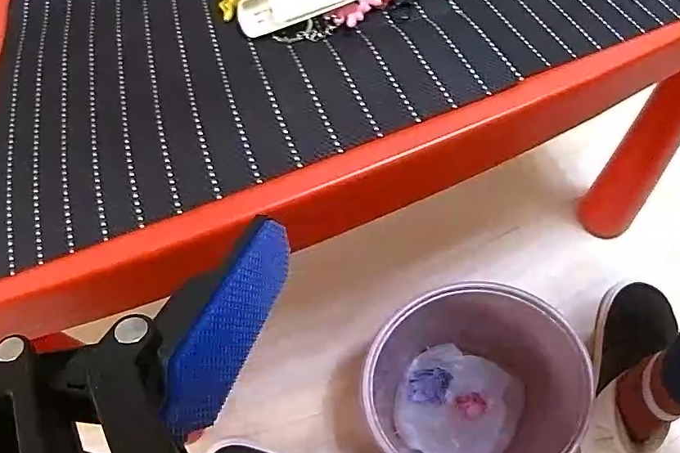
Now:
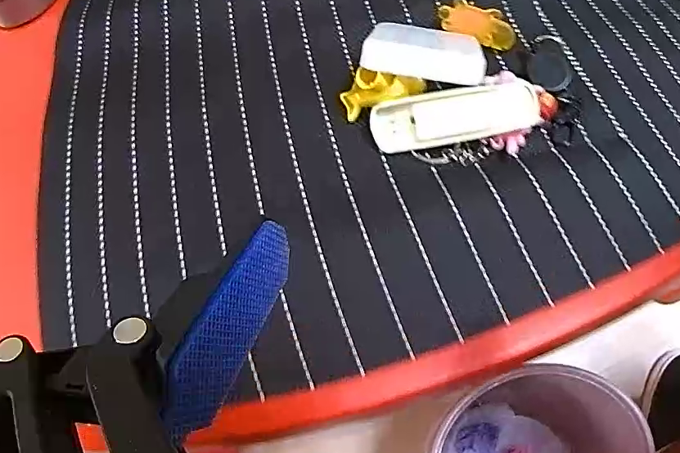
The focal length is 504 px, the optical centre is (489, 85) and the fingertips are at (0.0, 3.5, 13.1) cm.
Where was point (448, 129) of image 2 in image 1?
[297, 11]
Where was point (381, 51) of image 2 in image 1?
out of view
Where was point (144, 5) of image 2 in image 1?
out of view
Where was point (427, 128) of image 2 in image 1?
[281, 13]
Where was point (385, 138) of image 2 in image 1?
[251, 27]
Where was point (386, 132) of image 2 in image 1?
[251, 23]
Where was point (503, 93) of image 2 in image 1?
out of view
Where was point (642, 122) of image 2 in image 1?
[482, 3]
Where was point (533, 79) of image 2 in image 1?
out of view
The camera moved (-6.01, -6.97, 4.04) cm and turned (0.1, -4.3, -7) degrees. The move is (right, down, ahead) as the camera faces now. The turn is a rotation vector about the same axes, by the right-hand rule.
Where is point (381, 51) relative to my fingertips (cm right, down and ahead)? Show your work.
Match in image 1: out of view, so can't triangulate
Depth: about 21.8 cm
Right of the camera = (x - centre x) * depth / focal length = (381 - 489) * 21.8 / 504 = -4.7 cm
Down from the camera = (y - centre y) * depth / focal length = (51 - 85) * 21.8 / 504 = -1.5 cm
From the fingertips = (right, down, depth) - fingertips = (-4.7, -1.5, 21.8) - (0.0, 3.5, 13.1) = (-4.7, -5.0, 8.7) cm
Between the fingers? no
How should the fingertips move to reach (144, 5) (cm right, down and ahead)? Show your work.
Match in image 1: out of view, so can't triangulate
Depth: about 24.6 cm
Right of the camera: about -20.6 cm
Down from the camera: about -4.8 cm
From the fingertips = (right, down, depth) - fingertips = (-20.6, -4.8, 24.6) - (0.0, 3.5, 13.1) = (-20.6, -8.3, 11.5) cm
Between the fingers? no
